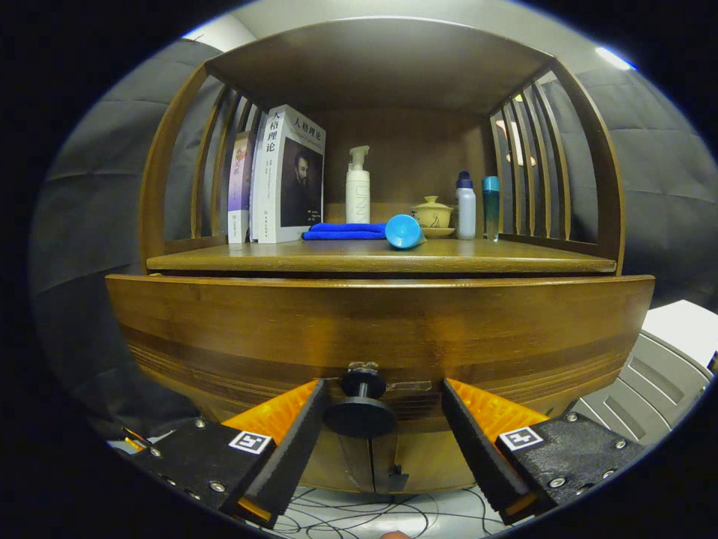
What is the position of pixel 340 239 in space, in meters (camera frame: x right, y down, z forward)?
(-0.029, -0.052, 0.373)

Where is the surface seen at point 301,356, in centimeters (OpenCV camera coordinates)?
(-3.9, 6.4, 14.7)

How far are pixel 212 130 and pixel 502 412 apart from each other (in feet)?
1.64

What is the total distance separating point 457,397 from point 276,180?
365 millimetres

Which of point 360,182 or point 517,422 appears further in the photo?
point 360,182

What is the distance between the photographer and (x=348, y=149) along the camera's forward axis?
1.642 ft

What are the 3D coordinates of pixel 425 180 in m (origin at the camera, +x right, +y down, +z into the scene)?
(0.143, -0.229, 0.495)

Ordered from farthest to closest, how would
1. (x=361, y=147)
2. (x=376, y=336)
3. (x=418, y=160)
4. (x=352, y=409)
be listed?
(x=418, y=160)
(x=361, y=147)
(x=376, y=336)
(x=352, y=409)

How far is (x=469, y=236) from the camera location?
0.38 metres

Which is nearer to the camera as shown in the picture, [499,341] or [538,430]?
[538,430]

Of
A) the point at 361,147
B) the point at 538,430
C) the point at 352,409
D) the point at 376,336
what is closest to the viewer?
the point at 538,430

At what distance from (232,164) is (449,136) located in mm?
465

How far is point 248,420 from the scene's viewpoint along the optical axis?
8.7 centimetres

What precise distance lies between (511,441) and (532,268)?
0.497ft

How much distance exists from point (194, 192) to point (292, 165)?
16.6 cm

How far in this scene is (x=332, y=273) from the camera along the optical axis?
6.89 inches

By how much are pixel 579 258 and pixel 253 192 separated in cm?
45.6

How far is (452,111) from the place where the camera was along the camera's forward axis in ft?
1.45

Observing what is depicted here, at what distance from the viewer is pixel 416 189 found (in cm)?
50.2

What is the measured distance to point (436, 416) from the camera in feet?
0.48

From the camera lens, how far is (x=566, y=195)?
0.23 meters

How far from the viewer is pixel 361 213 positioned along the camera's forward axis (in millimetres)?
424

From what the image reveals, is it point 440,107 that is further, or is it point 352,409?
point 440,107
